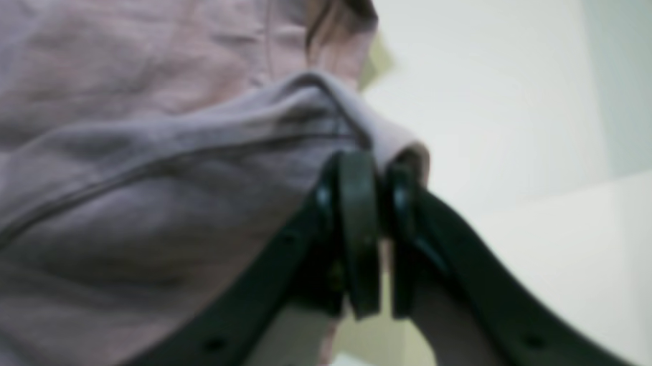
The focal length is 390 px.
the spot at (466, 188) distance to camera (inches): 9.3
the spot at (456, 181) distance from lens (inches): 9.4
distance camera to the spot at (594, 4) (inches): 12.6
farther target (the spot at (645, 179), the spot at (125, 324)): spot at (645, 179)
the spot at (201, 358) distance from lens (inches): 2.2
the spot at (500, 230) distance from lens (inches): 9.0
